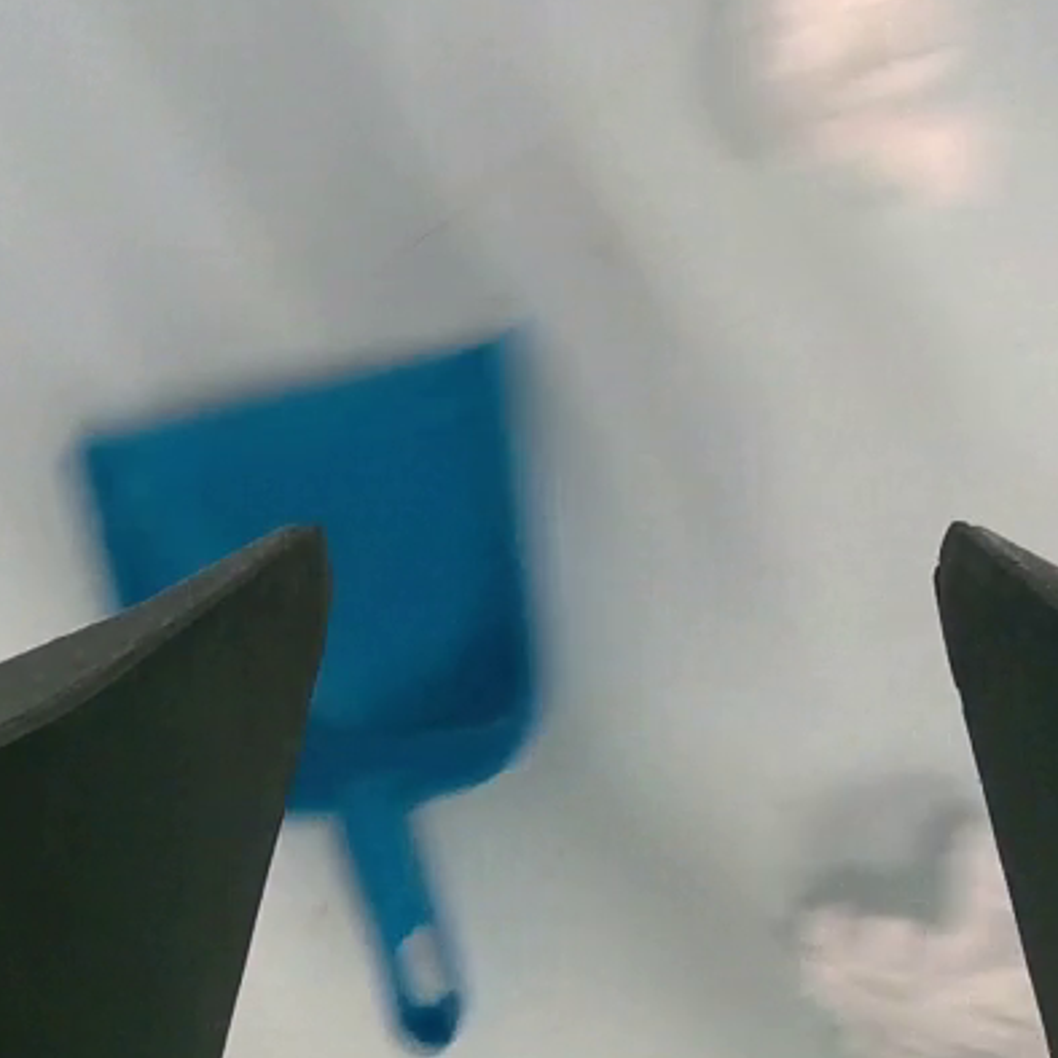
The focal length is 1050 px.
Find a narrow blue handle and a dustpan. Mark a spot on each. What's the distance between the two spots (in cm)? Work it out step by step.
Narrow blue handle: pixel (417, 959), depth: about 29.6 cm
Dustpan: pixel (393, 457), depth: about 28.2 cm
Gap in the image plane: about 14.3 cm
Depth gap = 29.6 - 28.2 = 1.4 cm
Total distance = sqrt(gap in the image plane^2 + depth gap^2) = sqrt(14.3^2 + 1.4^2) = 14.4 cm
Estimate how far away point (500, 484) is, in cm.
27.9
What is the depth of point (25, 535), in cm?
30.1
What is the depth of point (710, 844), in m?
0.29
